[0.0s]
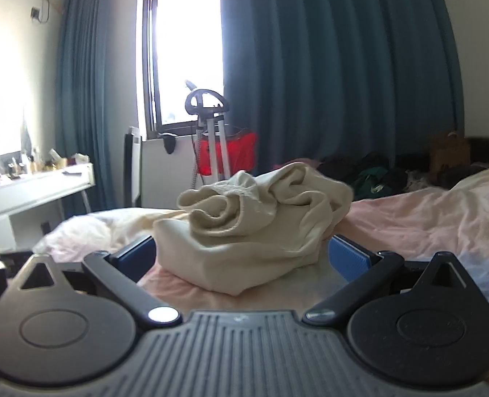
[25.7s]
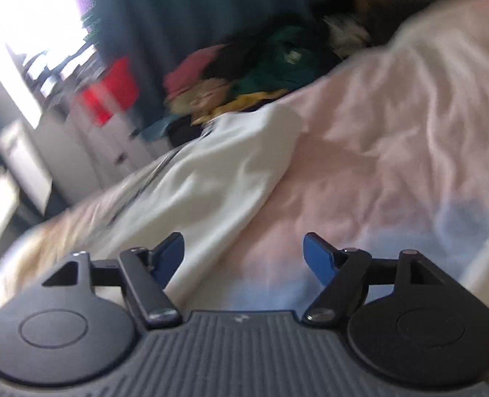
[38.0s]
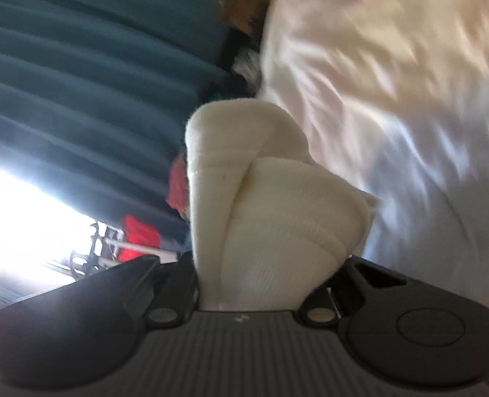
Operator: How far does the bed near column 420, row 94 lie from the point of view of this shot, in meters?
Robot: 0.24 meters.
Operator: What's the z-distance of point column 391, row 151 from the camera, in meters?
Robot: 0.27 meters.
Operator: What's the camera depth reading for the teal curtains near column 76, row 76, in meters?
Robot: 1.23 meters.
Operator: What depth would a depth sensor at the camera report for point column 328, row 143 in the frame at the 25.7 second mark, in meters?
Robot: 0.33 meters.
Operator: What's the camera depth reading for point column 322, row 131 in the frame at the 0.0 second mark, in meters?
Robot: 1.50 meters.
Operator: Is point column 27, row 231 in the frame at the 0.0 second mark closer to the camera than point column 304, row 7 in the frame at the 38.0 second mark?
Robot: No.
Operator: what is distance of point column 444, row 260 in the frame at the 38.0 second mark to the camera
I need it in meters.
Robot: 0.19 meters.
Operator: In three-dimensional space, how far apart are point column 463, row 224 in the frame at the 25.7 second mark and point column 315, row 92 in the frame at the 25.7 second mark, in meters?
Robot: 0.27 meters.
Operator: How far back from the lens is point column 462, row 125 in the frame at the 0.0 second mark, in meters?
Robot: 1.36 meters.
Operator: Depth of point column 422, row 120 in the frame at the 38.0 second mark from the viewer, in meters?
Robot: 0.23 meters.
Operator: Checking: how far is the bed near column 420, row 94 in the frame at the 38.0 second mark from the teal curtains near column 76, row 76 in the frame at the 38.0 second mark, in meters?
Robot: 1.65 meters.
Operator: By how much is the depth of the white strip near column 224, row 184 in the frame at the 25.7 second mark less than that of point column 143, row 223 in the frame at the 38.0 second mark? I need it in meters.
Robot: 0.92 meters.
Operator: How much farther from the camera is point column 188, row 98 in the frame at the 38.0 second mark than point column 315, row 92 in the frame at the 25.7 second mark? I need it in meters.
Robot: 1.13 meters.
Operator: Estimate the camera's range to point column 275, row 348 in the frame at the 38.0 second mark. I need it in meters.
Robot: 0.05 meters.
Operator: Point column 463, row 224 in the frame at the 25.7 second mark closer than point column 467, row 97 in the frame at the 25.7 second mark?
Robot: Yes.
